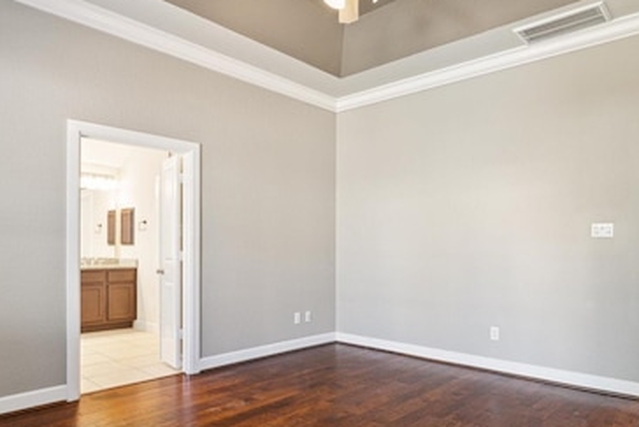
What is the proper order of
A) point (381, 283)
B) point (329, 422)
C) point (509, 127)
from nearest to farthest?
point (329, 422)
point (509, 127)
point (381, 283)

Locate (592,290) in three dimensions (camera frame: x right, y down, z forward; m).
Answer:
(2.34, 0.67, 3.80)

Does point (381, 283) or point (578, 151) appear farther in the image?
point (381, 283)

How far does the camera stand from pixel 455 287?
15.4ft

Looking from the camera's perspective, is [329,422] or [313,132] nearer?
[329,422]

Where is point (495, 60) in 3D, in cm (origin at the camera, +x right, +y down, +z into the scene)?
(170, -145, 448)

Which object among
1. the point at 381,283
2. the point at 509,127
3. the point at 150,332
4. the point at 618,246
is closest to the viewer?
the point at 618,246

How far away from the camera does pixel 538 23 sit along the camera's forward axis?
3.81 meters

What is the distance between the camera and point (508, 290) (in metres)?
4.31

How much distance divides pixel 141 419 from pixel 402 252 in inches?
124

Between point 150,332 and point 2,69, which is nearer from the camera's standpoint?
point 2,69

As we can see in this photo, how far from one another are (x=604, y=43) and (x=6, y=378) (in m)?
5.38

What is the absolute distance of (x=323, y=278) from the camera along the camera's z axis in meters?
5.71

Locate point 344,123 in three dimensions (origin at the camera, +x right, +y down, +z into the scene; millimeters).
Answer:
(337, -1120, 5962)

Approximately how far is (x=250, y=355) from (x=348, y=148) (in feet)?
9.19

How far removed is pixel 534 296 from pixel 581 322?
0.45m

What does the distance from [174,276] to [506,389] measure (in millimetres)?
3260

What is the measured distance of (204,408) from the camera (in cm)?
343

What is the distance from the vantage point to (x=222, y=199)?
4.73m

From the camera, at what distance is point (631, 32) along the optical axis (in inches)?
148

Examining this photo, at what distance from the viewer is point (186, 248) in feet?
14.6

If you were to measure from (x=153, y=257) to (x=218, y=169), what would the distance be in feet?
9.53

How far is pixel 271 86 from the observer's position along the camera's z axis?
523cm
